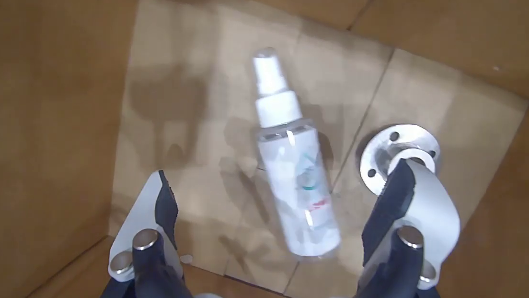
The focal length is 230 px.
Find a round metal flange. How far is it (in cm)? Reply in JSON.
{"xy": [375, 158], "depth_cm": 16.4}
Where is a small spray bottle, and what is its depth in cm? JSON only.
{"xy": [294, 178], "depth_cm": 14.3}
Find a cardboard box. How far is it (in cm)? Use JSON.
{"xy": [51, 85], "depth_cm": 12.0}
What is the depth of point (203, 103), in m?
0.173
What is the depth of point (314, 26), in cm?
15.1
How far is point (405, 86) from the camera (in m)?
0.156
